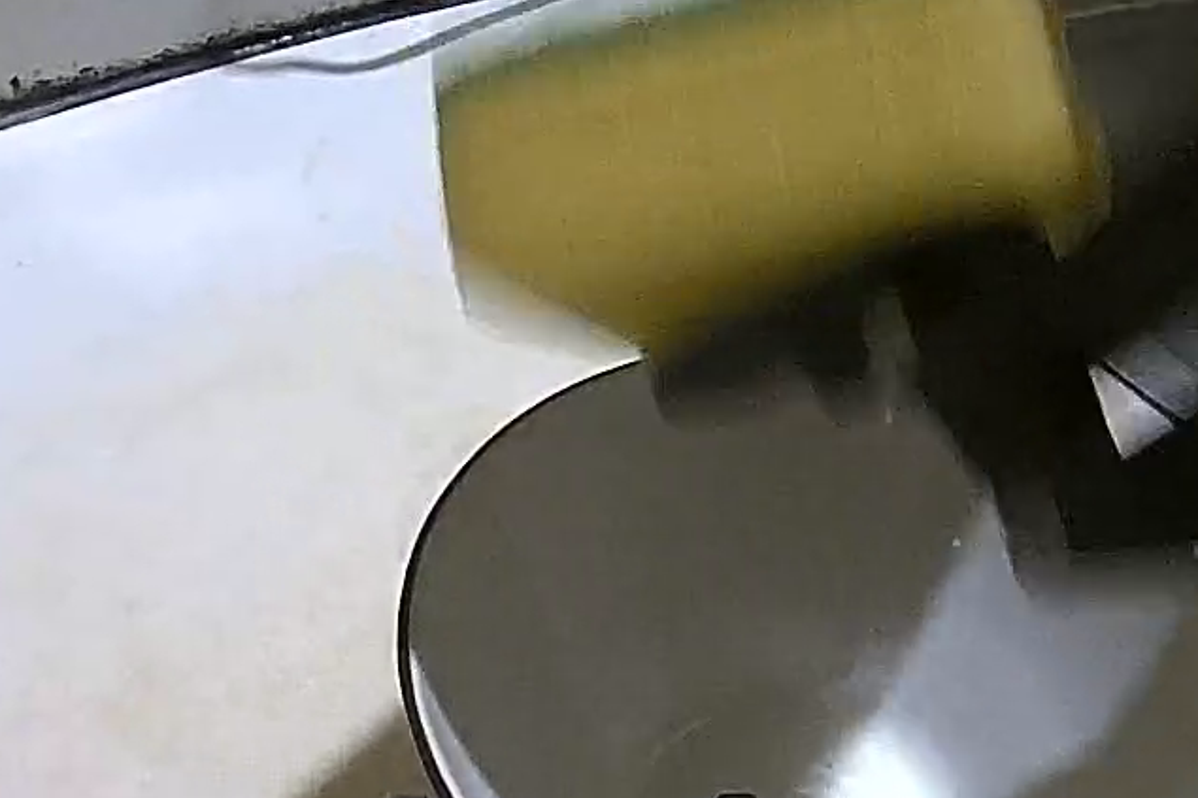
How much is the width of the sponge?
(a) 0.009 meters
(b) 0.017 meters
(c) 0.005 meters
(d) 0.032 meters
(d)
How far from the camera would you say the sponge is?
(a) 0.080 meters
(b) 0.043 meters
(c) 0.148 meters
(c)
